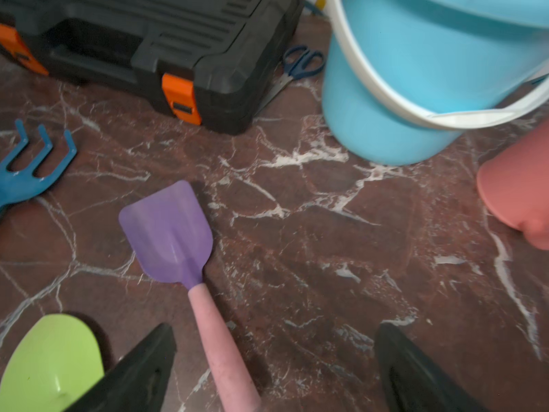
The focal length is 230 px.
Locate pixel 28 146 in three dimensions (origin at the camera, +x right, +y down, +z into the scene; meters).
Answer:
(-0.299, -0.067, 0.279)

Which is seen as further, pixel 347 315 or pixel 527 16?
pixel 347 315

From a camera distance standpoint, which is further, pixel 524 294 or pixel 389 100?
pixel 524 294

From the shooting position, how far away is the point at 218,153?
0.289 m

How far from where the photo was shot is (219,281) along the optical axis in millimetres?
228

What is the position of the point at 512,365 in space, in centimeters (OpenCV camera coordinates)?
(21.5, 13.4, 21.1)

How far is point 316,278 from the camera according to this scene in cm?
23.3

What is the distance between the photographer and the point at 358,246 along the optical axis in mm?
249

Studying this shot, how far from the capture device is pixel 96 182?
264 millimetres

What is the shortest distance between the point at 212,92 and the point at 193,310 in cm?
20.2

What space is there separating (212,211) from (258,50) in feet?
0.582

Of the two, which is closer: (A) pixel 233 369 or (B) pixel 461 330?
(A) pixel 233 369

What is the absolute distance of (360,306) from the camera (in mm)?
224

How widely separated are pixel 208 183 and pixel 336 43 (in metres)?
0.192

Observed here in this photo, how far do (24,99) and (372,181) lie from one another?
0.472m

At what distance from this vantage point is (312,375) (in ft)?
0.657

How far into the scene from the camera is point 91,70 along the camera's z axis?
272 millimetres
